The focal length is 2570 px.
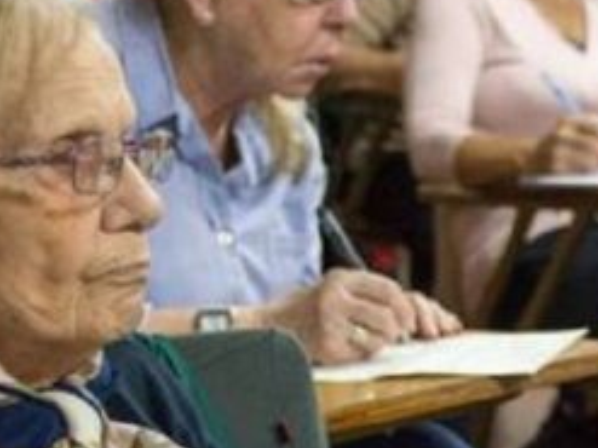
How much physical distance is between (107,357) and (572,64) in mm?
2636

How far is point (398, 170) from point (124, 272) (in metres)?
3.56

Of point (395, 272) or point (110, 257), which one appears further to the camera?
point (395, 272)

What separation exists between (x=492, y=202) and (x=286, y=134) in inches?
41.0

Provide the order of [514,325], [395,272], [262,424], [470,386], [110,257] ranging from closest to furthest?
[110,257] → [262,424] → [470,386] → [514,325] → [395,272]

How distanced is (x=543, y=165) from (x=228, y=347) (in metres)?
1.91

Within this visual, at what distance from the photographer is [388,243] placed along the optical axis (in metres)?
5.30

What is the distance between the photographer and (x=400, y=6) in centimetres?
571

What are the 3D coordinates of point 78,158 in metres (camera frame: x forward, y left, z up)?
(1.73, 0.15, 0.04)

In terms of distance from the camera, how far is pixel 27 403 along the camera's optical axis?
166 centimetres

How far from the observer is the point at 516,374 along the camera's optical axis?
101 inches

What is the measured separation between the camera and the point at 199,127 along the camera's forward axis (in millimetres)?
2926

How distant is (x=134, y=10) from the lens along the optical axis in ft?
9.66

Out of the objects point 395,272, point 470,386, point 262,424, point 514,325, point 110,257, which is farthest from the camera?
point 395,272

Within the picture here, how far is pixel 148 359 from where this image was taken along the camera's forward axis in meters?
1.95

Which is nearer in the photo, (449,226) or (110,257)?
(110,257)

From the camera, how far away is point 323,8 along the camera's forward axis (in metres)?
2.89

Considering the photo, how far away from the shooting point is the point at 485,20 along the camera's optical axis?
441 cm

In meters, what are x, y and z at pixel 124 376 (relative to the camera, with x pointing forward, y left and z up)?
(1.91, 0.13, -0.11)

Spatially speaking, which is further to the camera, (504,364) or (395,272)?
(395,272)

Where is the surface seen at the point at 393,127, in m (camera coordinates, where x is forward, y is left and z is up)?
(5.33, -0.20, 0.20)

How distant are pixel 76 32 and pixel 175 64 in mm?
1194

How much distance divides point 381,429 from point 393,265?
277 centimetres
